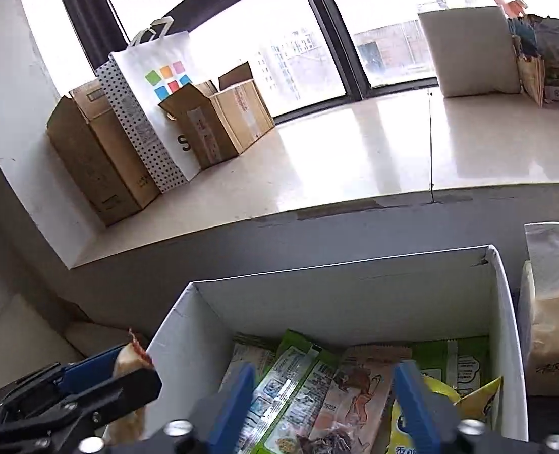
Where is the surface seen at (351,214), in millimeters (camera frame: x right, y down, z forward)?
(70, -13, 300)

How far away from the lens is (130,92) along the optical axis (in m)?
0.629

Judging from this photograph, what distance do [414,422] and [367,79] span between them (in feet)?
2.684

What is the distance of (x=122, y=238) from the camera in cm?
62.9

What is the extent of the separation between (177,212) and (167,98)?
305mm

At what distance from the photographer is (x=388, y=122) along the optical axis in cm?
47.6

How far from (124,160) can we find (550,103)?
2.945 ft

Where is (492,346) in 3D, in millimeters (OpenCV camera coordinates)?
(169, 89, 191)

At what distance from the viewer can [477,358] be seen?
20.8 centimetres

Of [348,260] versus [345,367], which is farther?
[348,260]

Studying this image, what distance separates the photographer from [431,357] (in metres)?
0.231

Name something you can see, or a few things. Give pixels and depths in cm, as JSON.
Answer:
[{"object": "white open box", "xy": [509, 342], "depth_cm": 12.8}]

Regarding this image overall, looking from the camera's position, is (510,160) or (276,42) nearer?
(510,160)

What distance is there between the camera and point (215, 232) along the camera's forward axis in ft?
1.310

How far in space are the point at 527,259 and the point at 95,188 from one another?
0.954 meters

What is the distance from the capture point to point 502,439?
5.3cm

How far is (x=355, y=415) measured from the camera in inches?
8.29

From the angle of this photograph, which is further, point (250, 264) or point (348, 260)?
point (250, 264)
